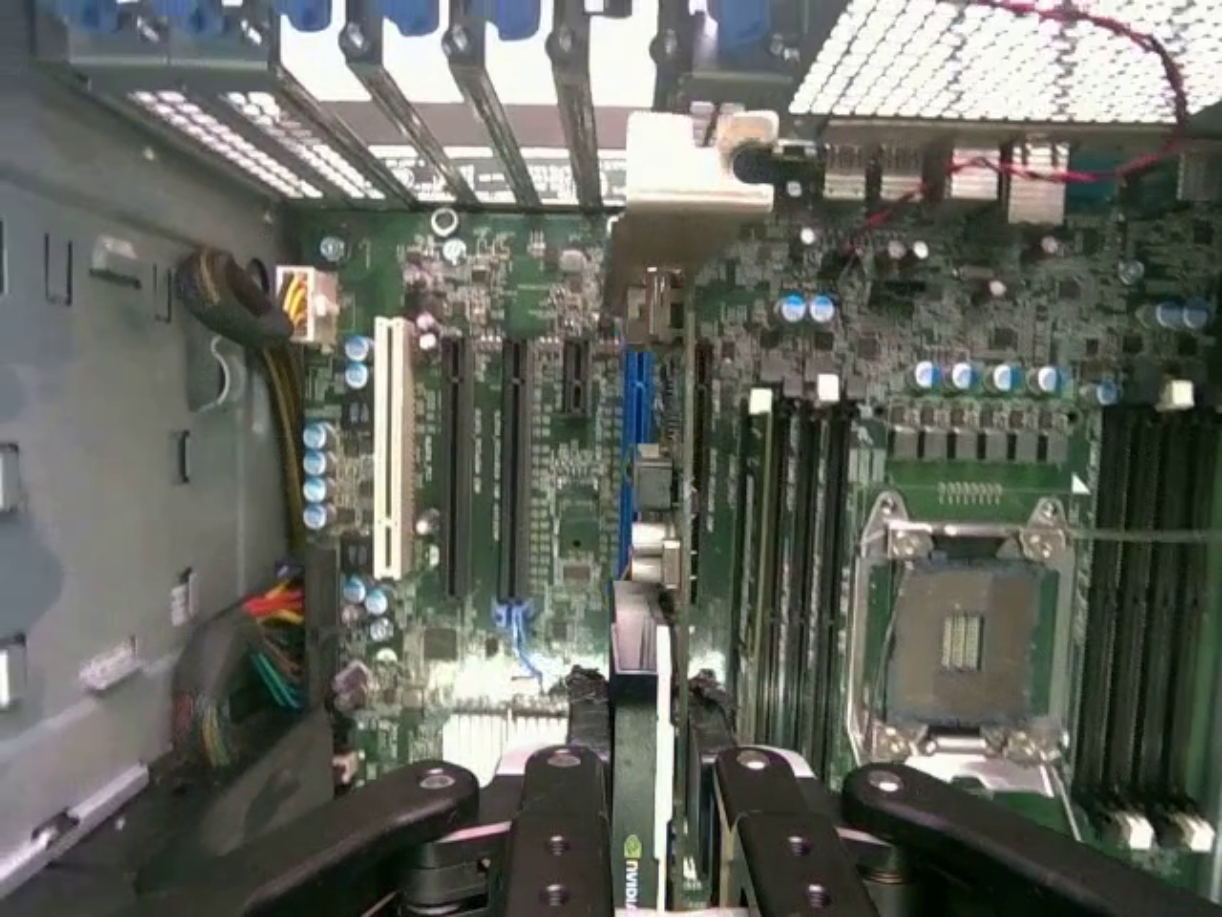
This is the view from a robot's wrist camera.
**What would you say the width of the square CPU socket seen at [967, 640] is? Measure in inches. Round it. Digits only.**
2

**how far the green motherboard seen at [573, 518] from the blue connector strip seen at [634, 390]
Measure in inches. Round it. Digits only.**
2

